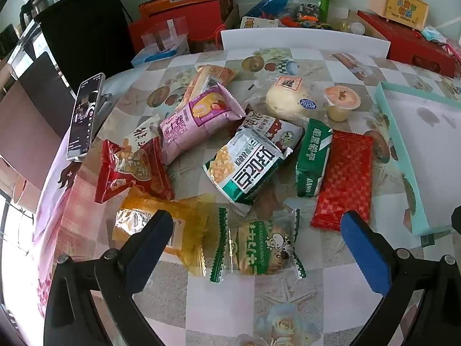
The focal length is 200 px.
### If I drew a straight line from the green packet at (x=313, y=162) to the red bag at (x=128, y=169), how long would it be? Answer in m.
0.167m.

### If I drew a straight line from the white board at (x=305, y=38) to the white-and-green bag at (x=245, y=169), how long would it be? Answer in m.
0.344m.

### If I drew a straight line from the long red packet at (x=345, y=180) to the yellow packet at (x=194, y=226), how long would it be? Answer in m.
0.149m.

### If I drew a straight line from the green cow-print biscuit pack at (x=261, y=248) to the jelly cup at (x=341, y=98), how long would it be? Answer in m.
0.189m.

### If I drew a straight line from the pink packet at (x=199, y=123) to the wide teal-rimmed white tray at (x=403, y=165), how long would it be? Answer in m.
0.237m.

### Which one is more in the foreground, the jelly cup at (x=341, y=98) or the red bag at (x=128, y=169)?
The red bag.

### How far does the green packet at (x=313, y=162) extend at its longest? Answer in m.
0.077m.

